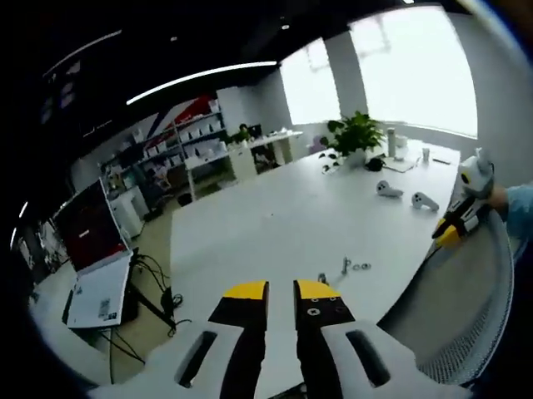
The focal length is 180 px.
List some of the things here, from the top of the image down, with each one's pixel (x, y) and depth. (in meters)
1. green potted plant: [356, 135], 0.960 m
2. white desk: [280, 141], 4.071 m
3. black round object: [375, 164], 0.965 m
4. white VR controller: [383, 189], 0.686 m
5. white VR controller: [418, 199], 0.541 m
6. white desk: [369, 233], 0.529 m

